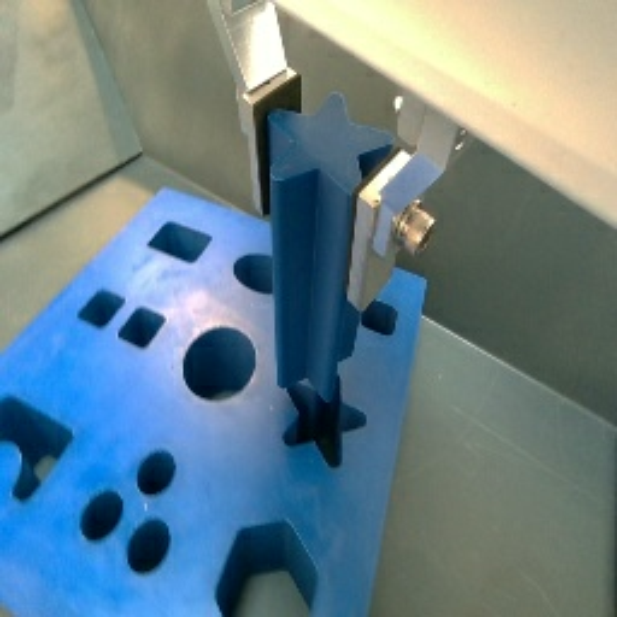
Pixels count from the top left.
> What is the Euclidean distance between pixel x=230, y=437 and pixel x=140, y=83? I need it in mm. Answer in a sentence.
The real-world distance between pixel x=230, y=437 and pixel x=140, y=83 is approximately 368 mm.
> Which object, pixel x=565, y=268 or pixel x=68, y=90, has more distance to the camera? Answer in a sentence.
Comparing pixel x=68, y=90 and pixel x=565, y=268, the more distant object is pixel x=68, y=90.
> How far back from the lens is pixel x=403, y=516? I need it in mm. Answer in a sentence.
The estimated depth of pixel x=403, y=516 from the camera is 228 mm.
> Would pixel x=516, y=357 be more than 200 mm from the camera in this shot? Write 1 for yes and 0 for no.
1
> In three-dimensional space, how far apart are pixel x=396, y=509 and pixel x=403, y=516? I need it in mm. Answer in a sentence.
The straight-line distance between pixel x=396, y=509 and pixel x=403, y=516 is 5 mm.
